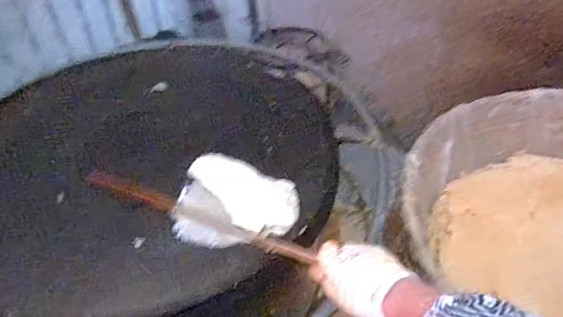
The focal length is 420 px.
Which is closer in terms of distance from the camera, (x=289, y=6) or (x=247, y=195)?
(x=247, y=195)

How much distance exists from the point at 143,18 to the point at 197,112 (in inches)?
44.49

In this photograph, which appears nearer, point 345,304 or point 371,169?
point 345,304

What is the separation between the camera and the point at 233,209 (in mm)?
590

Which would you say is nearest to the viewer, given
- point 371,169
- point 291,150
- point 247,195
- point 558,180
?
point 247,195

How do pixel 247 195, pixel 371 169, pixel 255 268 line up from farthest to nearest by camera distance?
pixel 371 169 → pixel 247 195 → pixel 255 268

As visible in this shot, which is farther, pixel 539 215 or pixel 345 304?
pixel 539 215

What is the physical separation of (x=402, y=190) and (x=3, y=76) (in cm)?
142.4

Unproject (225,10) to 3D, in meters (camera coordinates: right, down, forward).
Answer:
(-0.190, -0.498, 1.412)

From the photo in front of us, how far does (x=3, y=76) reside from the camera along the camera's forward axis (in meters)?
1.45

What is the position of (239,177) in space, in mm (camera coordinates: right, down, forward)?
(-63, 28, 630)

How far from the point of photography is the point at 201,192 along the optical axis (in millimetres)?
621

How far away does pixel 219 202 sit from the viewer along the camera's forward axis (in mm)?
603

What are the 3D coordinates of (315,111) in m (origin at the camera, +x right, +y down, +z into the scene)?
(0.065, -0.088, 0.792)

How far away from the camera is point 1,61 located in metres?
1.44

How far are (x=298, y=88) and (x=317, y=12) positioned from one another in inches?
31.61

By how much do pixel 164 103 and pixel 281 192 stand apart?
37.8cm

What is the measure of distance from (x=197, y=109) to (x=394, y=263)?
54.3cm

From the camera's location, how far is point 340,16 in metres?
1.49

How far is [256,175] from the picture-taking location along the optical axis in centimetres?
63.0

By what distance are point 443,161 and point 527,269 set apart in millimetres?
269

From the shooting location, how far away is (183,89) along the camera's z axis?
864 mm

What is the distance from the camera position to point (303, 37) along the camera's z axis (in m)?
1.40
